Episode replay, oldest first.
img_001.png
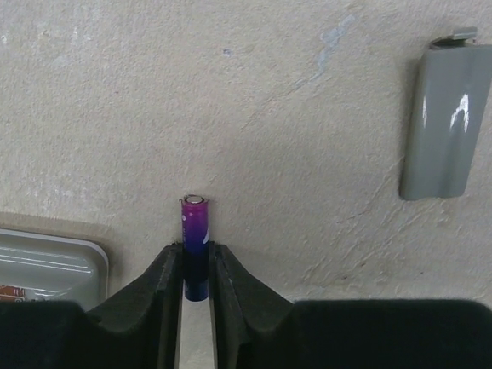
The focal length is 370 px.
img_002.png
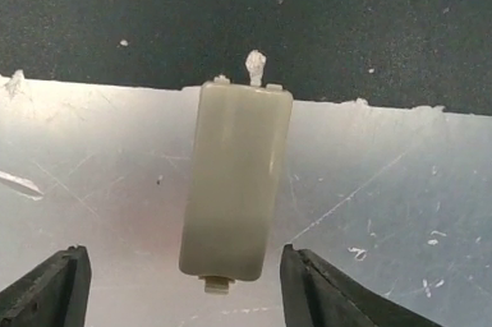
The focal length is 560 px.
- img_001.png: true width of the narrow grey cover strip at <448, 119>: 2.5 cm
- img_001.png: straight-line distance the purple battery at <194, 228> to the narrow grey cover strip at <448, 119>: 9.8 cm
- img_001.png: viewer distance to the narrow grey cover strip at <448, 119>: 12.9 cm
